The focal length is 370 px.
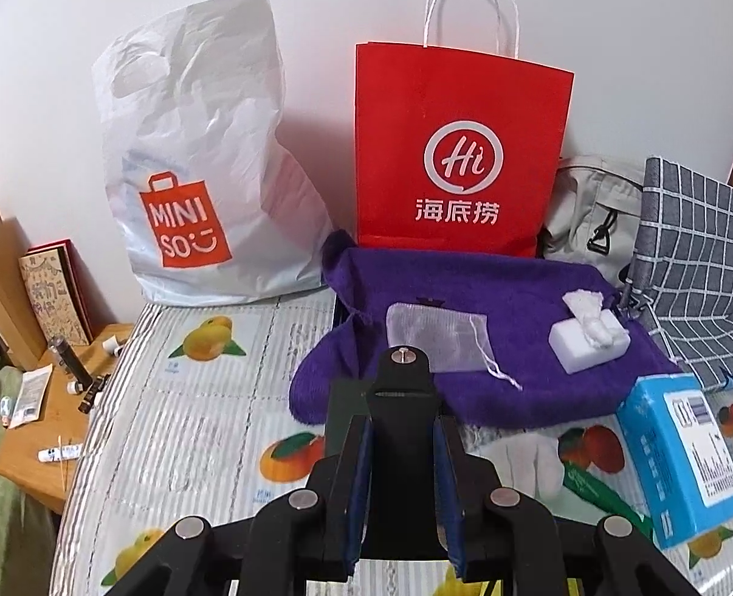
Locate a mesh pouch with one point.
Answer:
[438, 336]

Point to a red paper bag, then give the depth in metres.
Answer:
(461, 152), 0.365 metres

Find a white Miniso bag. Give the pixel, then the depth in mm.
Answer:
[194, 166], 284 mm

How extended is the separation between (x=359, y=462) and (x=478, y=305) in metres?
0.357

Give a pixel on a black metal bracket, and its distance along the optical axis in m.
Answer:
[400,396], 0.113 m

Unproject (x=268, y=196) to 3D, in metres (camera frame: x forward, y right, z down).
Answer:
(0.322, -0.089, -0.092)

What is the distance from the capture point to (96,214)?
0.519 m

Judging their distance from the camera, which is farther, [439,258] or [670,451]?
[439,258]

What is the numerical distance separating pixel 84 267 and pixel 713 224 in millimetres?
1073

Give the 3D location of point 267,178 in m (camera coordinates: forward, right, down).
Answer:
(0.312, -0.089, -0.106)

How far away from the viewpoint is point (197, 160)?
28.2 centimetres

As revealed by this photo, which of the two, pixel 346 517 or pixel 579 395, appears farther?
pixel 579 395

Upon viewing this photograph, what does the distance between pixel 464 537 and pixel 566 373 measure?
1.095 feet

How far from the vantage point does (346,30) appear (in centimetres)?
38.0

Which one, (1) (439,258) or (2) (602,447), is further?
(1) (439,258)

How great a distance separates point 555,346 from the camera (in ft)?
1.164

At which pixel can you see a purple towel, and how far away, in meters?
(499, 336), 0.380 meters

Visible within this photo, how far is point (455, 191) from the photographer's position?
395 millimetres

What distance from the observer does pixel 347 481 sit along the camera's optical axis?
80 millimetres

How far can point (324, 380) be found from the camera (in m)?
0.299

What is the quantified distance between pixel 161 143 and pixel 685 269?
2.015ft

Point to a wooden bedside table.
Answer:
(55, 427)

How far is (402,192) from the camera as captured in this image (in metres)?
0.401
